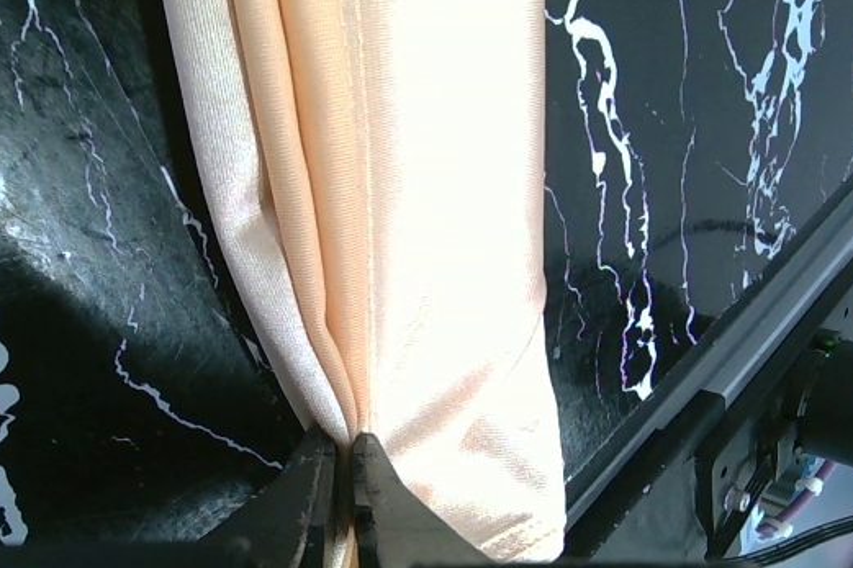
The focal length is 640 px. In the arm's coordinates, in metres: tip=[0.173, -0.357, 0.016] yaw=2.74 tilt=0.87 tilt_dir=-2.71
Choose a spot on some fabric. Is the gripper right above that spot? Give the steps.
Fabric: at (362, 102)
Going straight down, the gripper lands at: (328, 439)
Offset right in the image ≈ -0.006 m, ignoring height (the point only appears right of the landing spot because of the viewpoint)
Offset up in the image ≈ 0.075 m
Image right, in the arm's axes = (cos(yaw), sin(yaw)) = (cos(2.74), sin(2.74)) = (-0.920, 0.391)
Image up, in the arm's axes = (-sin(yaw), cos(yaw)) = (-0.391, -0.920)
Move = offset right · image right + offset up · image up = -0.006 · (-0.920, 0.391) + 0.075 · (-0.391, -0.920) = (-0.024, -0.071) m
New position = tip + move = (0.173, -0.357) + (-0.024, -0.071) = (0.149, -0.428) m
Length of the move = √((-0.024)² + (-0.071)²) = 0.075 m
Lined up (within 0.02 m)? 0.075 ≥ 0.02, so no
